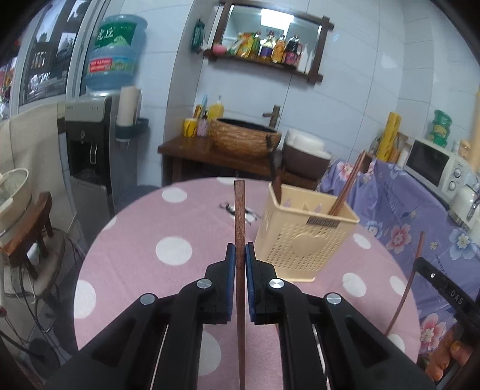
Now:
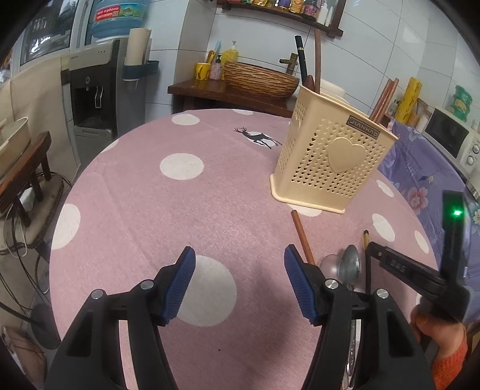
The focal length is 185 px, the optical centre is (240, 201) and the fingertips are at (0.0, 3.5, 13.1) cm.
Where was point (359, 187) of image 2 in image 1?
[325, 261]
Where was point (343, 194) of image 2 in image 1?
[310, 269]
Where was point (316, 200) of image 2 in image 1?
[287, 276]
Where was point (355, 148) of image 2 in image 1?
[315, 239]
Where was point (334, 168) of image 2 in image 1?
[299, 254]
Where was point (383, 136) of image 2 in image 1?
[342, 224]
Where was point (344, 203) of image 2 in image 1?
[313, 273]
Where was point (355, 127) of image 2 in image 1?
[314, 224]
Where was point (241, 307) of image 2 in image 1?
[225, 362]
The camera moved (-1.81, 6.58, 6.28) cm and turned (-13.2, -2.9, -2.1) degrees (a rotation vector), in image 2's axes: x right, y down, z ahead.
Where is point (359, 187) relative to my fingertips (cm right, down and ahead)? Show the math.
Match in image 1: (325, 261)
Lens distortion: too large to triangulate
Depth by eye ≈ 23.3 cm
Right of the camera ≈ 17.7 cm
Down from the camera ≈ -2.1 cm
From the fingertips = (right, down, depth) − fingertips = (17.7, -2.1, 23.3) − (0.0, 3.5, 13.1) = (17.7, -5.6, 10.2) cm
Between the fingers? no
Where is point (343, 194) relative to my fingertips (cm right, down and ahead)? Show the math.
Match in image 1: (310, 269)
Lens distortion: too large to triangulate
Depth by eye ≈ 24.6 cm
Right of the camera ≈ 15.5 cm
Down from the camera ≈ -1.0 cm
From the fingertips = (right, down, depth) − fingertips = (15.5, -1.0, 24.6) − (0.0, 3.5, 13.1) = (15.5, -4.5, 11.5) cm
Between the fingers? no
